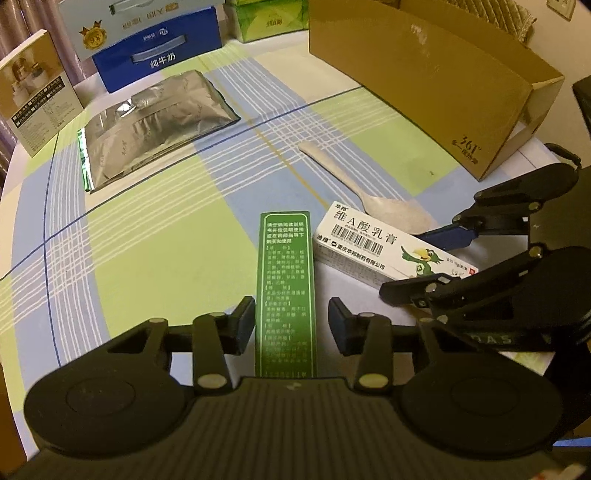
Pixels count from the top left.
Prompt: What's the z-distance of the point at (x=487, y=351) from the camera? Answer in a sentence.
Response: The distance from the camera to the point at (x=487, y=351) comes out to 6.3 cm.

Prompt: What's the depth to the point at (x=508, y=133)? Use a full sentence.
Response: In this image, the depth of the point at (x=508, y=133) is roughly 17.9 cm.

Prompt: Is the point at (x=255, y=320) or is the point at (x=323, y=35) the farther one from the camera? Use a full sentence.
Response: Given the point at (x=255, y=320) and the point at (x=323, y=35), the farther one from the lens is the point at (x=323, y=35).

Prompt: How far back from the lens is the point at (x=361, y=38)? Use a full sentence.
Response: The z-distance from the camera to the point at (x=361, y=38) is 26.8 cm.

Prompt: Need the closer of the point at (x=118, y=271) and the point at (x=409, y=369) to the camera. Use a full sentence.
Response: Of the point at (x=118, y=271) and the point at (x=409, y=369), the camera is closer to the point at (x=409, y=369).

